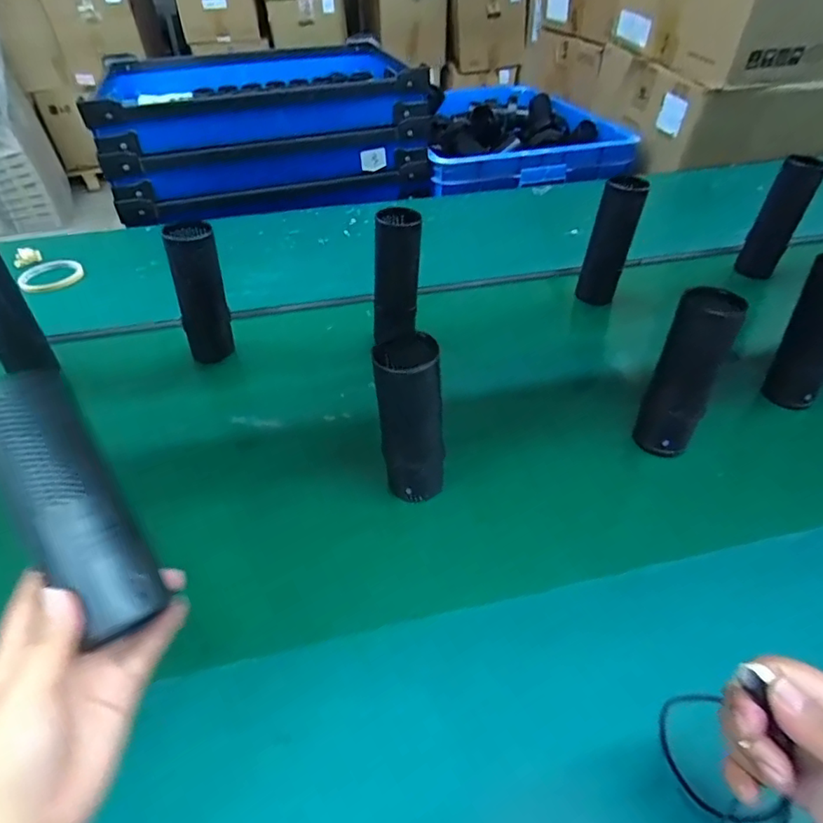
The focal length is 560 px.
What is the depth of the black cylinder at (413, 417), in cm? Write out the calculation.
Opposite edges: (405, 335), (416, 503)
Actual span ≈ 14.7 cm
Span in pixels = √((416 − 405)² + (503 − 335)²) = 168 px
Depth = focal length × actual span / span in pixels = 560 × 14.7 / 168 = 49.0 cm
